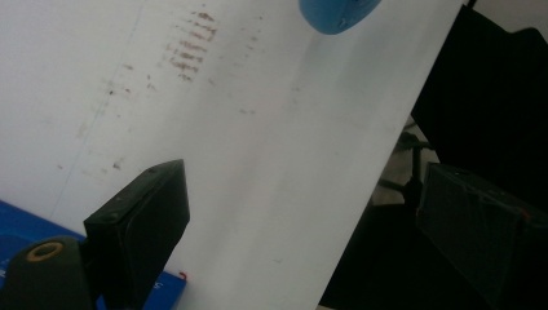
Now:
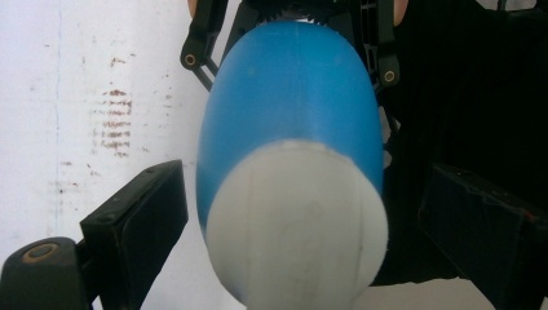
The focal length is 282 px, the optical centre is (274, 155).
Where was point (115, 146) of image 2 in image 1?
[183, 67]
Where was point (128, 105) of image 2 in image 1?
[212, 32]
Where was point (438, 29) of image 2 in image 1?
[519, 78]
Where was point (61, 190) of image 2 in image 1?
[111, 91]
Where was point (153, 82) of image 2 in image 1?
[244, 18]
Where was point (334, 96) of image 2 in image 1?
moved
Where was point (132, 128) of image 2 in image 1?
[206, 56]
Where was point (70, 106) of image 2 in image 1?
[155, 12]
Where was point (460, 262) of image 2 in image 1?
on the gripper
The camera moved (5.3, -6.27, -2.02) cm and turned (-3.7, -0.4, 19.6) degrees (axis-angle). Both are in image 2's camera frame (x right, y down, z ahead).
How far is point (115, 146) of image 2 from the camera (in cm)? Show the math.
In image 1: (183, 67)
Lens distortion: small
With the camera's turn undone = (183, 67) rotated by (3.7, 0.4, -19.6) degrees = (156, 83)
Parallax in y = 83 − 146 = -63 px
Pixels from centre = 83 − 155 = -72 px
Depth = (focal length × move down − pixels from centre × move ahead) / parallax = (282 × (-6.27) − (-72) × (-2.02)) / (-63) = (-1768.14 − 145.44) / (-63) = -1913.58 / (-63) = 30.4 cm
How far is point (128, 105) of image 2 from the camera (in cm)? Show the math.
In image 1: (212, 32)
Lens distortion: small
With the camera's turn undone = (212, 32) rotated by (3.7, 0.4, -19.6) degrees = (171, 39)
Parallax in y = 39 − 105 = -66 px
Pixels from centre = 39 − 155 = -116 px
Depth = (focal length × move down − pixels from centre × move ahead) / parallax = (282 × (-6.27) − (-116) × (-2.02)) / (-66) = (-1768.14 − 234.32) / (-66) = -2002.46 / (-66) = 30.3 cm
